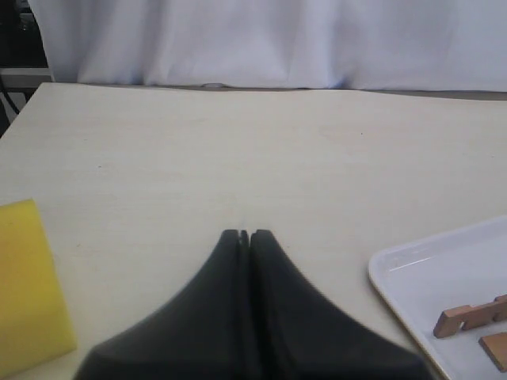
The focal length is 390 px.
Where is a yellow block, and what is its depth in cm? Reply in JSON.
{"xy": [24, 294], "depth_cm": 24.9}
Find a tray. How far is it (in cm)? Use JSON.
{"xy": [444, 273], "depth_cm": 34.7}
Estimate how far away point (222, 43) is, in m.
0.618
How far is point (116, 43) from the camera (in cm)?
61.8
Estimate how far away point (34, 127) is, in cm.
53.2
